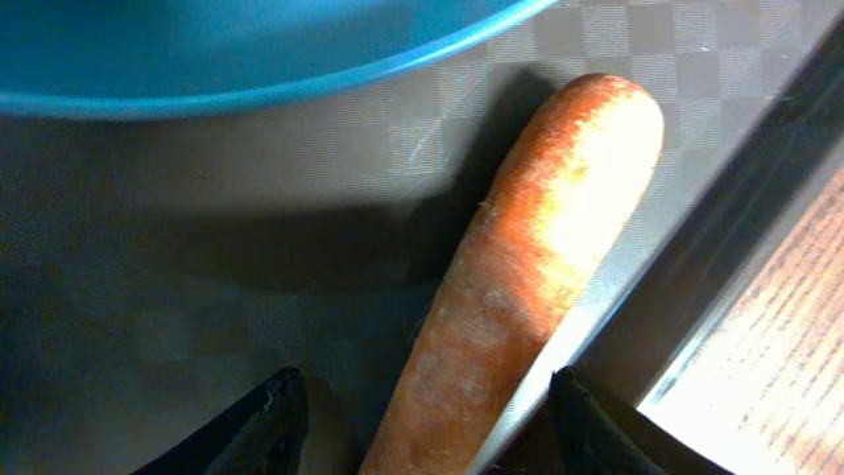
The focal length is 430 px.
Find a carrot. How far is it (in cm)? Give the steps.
Location: (572, 177)
Edge pixels: (457, 254), (562, 317)
Size in the image = √((562 − 457)² + (317 − 254)²) = 122 px
Actual size ≈ 2.4 cm
Depth = focal length × actual size ÷ size in the image = 430 × 2.4 ÷ 122 = 8.5 cm
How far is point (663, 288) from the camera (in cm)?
10.9
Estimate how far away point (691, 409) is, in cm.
11.7
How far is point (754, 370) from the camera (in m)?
0.119
